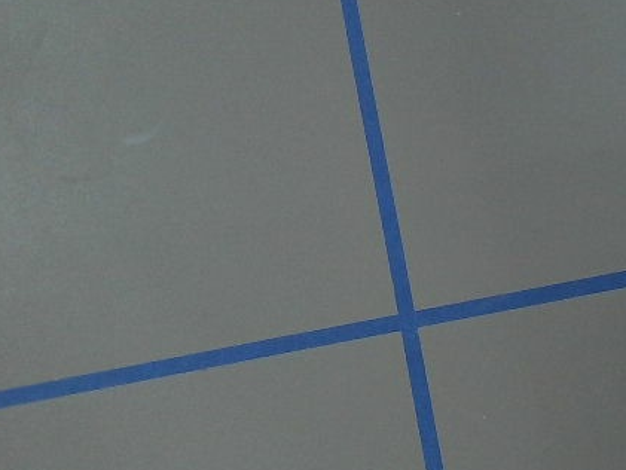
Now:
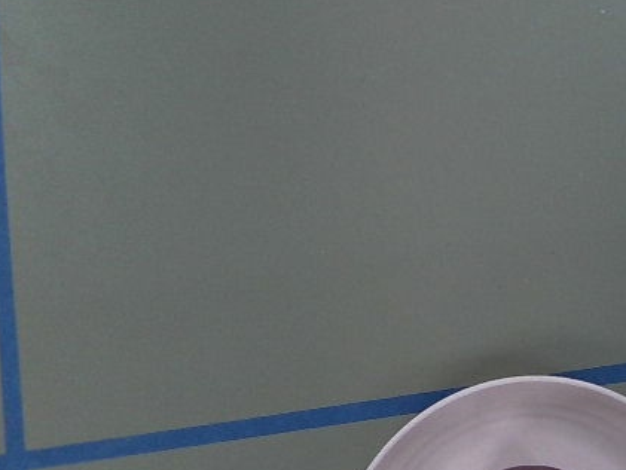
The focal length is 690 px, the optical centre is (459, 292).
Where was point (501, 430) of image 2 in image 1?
out of view
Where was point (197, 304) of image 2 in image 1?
[550, 180]
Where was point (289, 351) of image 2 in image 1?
out of view
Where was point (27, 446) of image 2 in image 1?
[416, 307]
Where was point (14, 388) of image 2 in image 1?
[400, 259]
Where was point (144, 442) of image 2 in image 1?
[517, 299]
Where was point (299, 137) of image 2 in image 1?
[622, 36]
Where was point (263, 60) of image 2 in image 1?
out of view
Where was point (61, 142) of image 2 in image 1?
[420, 49]
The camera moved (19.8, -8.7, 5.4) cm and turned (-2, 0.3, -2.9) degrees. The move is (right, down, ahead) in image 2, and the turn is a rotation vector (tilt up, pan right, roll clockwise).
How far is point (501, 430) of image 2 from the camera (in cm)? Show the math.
In image 1: out of view, so can't triangulate
Depth by eye ≈ 36.0 cm
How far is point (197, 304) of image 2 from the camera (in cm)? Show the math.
In image 1: (550, 180)
Lens distortion: small
With the camera's turn undone = (550, 180) rotated by (2, -0.3, 2.9) degrees = (553, 160)
Parallax in x = 553 − 197 = 356 px
Pixels from centre = 553 − 459 = 94 px
Depth = (focal length × move right − pixels from centre × move ahead) ÷ parallax = (690 × 19.8 − 94 × 5.4) ÷ 356 = (13662 − 507.6) ÷ 356 = 13154.4 ÷ 356 = 37.0 cm
